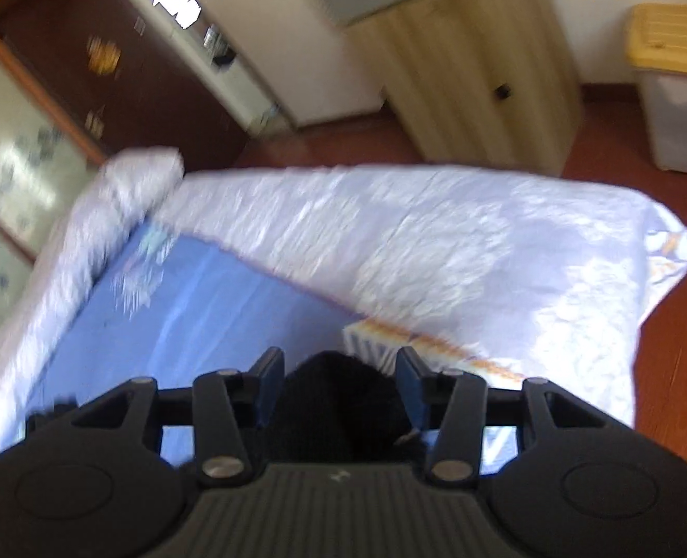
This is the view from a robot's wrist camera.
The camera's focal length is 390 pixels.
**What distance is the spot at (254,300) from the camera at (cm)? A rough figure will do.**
about 35 centimeters

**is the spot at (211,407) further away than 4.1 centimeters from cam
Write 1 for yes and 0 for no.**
1

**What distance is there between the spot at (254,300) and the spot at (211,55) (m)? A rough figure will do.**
about 2.72 meters

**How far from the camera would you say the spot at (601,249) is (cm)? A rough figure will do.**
about 18 centimeters

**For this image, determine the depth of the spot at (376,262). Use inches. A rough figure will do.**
about 11 inches

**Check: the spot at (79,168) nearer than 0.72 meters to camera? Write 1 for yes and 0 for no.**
0

